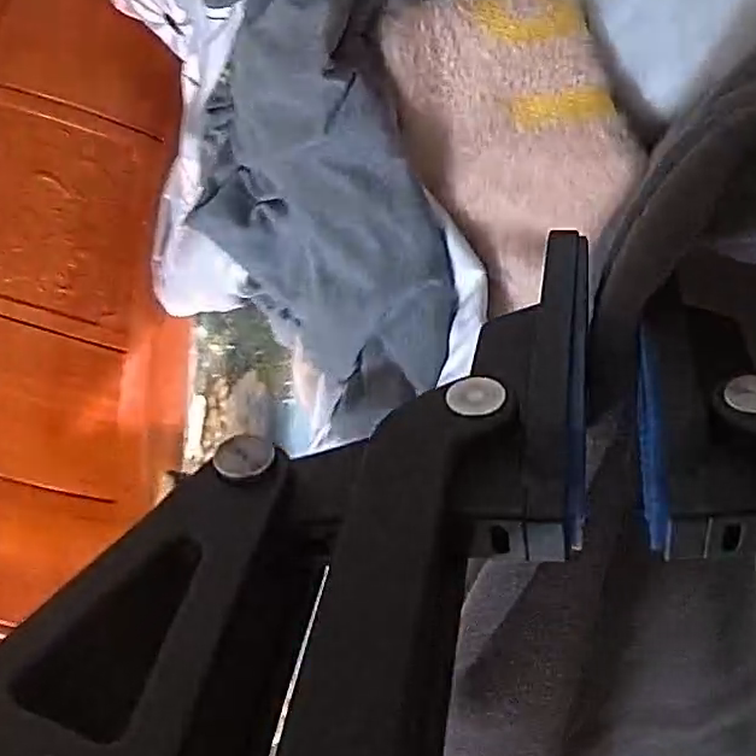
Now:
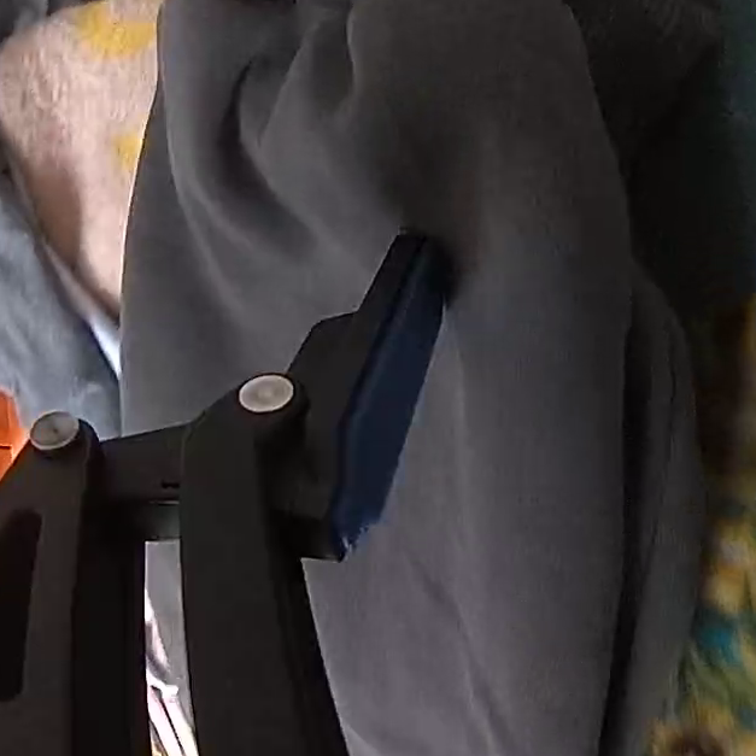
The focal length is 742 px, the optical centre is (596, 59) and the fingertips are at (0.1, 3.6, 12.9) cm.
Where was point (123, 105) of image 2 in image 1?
[518, 77]
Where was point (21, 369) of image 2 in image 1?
[359, 261]
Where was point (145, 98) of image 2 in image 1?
[553, 77]
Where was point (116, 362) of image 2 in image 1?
[462, 266]
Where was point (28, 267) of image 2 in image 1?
[400, 184]
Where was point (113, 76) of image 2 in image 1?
[508, 55]
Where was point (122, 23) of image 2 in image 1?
[519, 18]
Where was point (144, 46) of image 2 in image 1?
[543, 38]
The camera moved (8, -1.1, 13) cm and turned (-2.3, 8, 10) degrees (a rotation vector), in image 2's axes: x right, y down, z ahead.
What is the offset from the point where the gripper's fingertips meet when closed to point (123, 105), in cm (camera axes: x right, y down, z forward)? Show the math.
In image 1: (518, 77)
Lens distortion: too large to triangulate
Depth by eye ≈ 22.4 cm
Right of the camera ≈ -16.8 cm
Down from the camera ≈ 1.6 cm
Offset = (right, down, depth) - fingertips = (-16.8, 1.6, 22.4) - (0.1, 3.6, 12.9) = (-16.9, -2.0, 9.5) cm
Would closing now pinch that exact spot? no
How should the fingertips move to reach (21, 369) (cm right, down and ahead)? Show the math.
In image 1: (359, 261)
Lens distortion: too large to triangulate
Depth by eye ≈ 19.8 cm
Right of the camera ≈ -21.8 cm
Down from the camera ≈ 11.7 cm
Offset = (right, down, depth) - fingertips = (-21.8, 11.7, 19.8) - (0.1, 3.6, 12.9) = (-21.9, 8.1, 6.9) cm
Would closing now pinch that exact spot? no
